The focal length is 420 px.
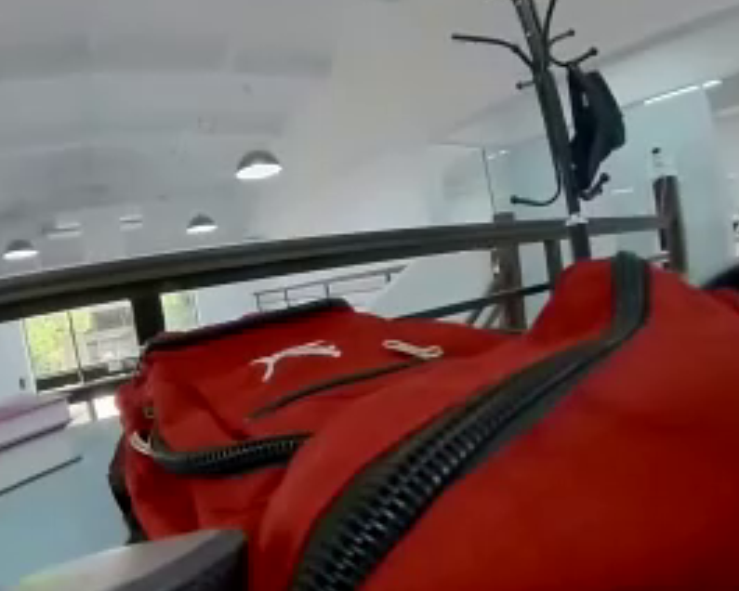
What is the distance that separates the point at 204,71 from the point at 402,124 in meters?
2.32

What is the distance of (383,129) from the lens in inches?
188.65

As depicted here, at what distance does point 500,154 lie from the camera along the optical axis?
218.65 inches

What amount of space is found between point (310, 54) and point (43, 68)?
2.96m

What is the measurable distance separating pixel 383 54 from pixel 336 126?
50.00 inches

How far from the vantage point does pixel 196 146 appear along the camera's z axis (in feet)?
18.74

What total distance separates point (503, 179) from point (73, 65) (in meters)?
5.27

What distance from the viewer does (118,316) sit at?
6.88m

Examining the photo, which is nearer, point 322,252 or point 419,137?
point 322,252

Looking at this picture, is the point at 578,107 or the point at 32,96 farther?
the point at 32,96

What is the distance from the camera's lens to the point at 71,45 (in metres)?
3.11

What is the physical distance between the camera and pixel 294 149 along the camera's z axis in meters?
6.38

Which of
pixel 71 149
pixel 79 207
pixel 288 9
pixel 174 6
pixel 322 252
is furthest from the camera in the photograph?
pixel 79 207

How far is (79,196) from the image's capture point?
5.52 m

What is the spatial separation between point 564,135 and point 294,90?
16.486 ft

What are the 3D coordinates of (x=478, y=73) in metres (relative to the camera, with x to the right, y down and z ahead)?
(1.026, -1.999, 3.622)

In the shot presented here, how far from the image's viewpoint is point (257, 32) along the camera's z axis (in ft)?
12.88

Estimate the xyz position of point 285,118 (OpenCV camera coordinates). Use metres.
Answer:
(-1.159, -2.609, 5.827)

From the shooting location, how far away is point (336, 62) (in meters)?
4.84

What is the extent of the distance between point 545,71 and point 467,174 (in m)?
4.64

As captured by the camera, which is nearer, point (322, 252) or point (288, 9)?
point (322, 252)

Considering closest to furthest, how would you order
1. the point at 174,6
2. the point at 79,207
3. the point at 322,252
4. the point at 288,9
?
1. the point at 322,252
2. the point at 174,6
3. the point at 288,9
4. the point at 79,207

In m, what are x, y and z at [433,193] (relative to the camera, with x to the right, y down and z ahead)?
(0.734, -1.145, 4.740)
